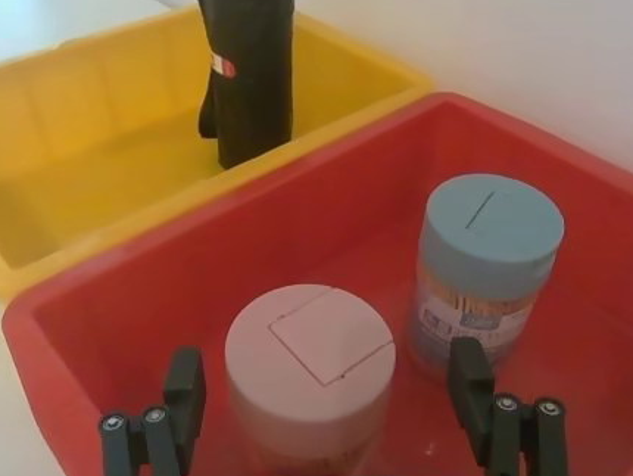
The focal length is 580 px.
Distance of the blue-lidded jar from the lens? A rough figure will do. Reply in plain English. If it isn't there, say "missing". The camera is separated from the blue-lidded jar by 197 mm.
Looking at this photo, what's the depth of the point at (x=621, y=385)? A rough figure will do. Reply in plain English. The camera sees the point at (x=621, y=385) at a depth of 250 mm.
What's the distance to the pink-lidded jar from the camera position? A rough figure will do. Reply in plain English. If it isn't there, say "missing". The pink-lidded jar is at a depth of 159 mm.
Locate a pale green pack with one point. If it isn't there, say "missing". missing
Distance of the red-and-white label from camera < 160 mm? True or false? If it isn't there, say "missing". false
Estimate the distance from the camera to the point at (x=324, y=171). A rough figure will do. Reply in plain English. Relative to the camera, the point at (x=324, y=171) sits at a depth of 258 mm.
